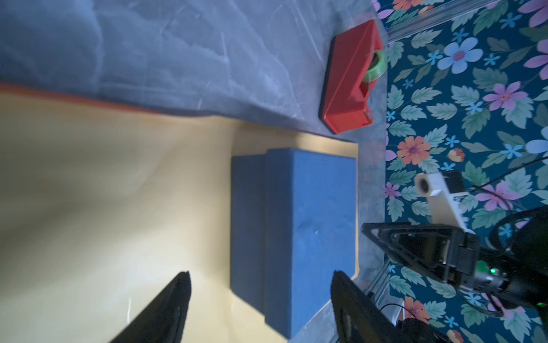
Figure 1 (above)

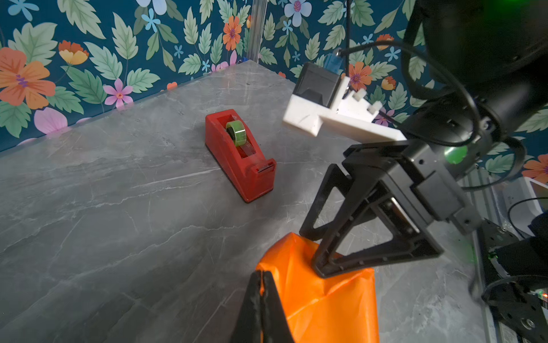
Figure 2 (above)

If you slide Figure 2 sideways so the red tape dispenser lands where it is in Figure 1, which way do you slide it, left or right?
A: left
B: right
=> B: right
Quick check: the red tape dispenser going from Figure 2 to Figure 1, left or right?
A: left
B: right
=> B: right
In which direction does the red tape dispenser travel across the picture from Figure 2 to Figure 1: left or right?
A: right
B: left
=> A: right
